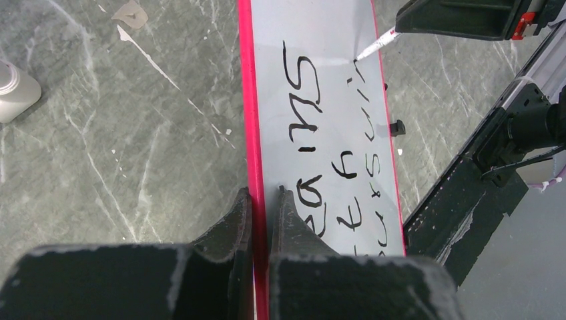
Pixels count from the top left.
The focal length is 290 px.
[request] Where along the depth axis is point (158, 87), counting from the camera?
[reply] 33.1 cm.
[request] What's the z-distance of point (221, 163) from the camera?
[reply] 34.1 cm.
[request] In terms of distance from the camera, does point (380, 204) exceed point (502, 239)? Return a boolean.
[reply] False
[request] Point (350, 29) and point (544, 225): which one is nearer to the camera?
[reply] Point (350, 29).
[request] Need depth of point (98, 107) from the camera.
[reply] 31.1 cm.
